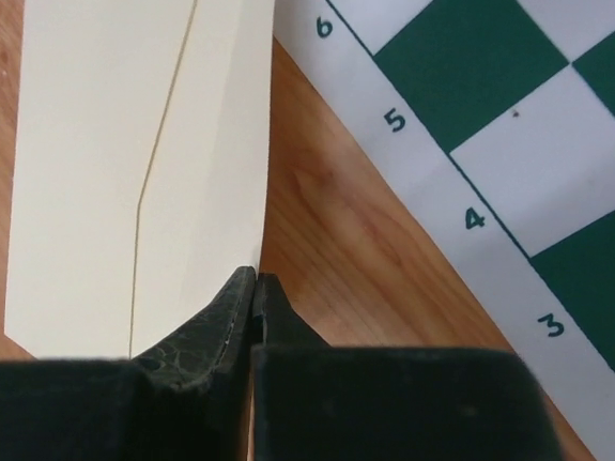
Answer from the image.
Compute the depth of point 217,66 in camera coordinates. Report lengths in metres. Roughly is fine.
0.16 m.

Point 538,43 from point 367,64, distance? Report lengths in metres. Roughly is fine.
0.05 m.

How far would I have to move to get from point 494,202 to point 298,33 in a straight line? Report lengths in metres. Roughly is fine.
0.08 m.

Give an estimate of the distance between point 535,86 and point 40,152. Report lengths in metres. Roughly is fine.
0.20 m.

